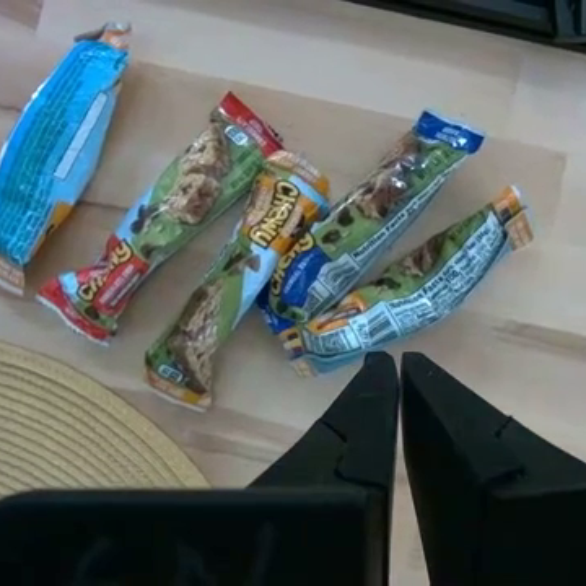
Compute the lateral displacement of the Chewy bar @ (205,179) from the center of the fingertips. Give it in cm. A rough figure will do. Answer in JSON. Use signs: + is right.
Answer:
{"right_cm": -8}
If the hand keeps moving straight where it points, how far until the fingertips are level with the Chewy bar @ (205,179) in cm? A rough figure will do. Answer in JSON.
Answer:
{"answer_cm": 16}
